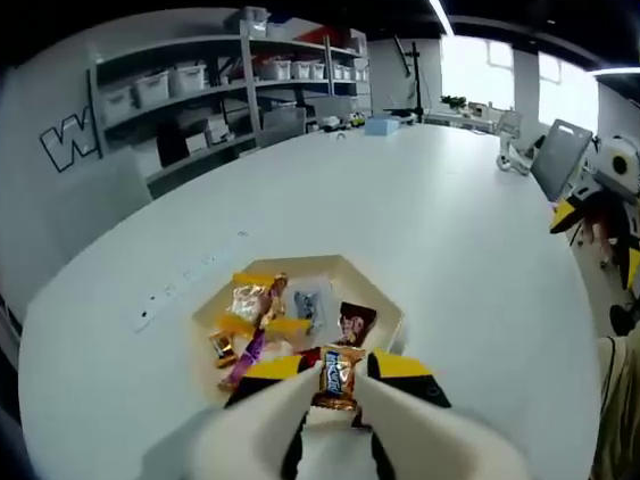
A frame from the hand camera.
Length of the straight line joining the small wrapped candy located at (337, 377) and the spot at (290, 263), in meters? 0.190 m
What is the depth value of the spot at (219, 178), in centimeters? 79.0 cm
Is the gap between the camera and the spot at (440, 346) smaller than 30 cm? yes
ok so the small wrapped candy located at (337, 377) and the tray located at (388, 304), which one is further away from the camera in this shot the tray
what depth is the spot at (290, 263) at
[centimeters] 29.5 cm
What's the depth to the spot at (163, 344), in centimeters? 23.2 cm
